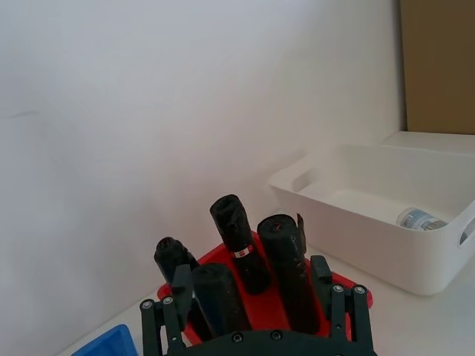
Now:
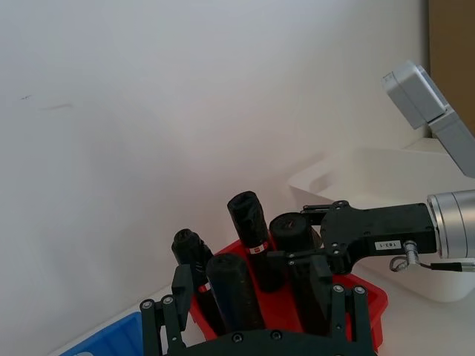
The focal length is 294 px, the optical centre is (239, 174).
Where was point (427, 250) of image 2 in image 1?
moved
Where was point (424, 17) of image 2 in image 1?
[395, 13]
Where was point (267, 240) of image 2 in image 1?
[252, 243]
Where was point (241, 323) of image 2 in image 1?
[229, 333]
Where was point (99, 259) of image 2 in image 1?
[78, 272]
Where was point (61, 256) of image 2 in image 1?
[36, 272]
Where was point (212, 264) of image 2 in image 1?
[197, 275]
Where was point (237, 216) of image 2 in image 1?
[221, 221]
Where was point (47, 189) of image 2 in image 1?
[16, 202]
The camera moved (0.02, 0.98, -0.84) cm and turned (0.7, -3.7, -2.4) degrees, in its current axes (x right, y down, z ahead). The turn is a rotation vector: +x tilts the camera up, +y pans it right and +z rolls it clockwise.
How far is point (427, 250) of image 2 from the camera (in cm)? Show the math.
Same point in image 1: it moved, so can't triangulate
Estimated depth ~ 24.8 cm
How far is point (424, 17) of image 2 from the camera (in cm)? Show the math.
Same point in image 1: (395, 13)
Lens distortion: small
With the camera's turn undone = (395, 13) rotated by (-0.7, 3.7, 2.4) degrees = (426, 19)
Shift in x = 426 - 424 = 2 px, too small to triangulate
Estimated depth ~ 77.5 cm
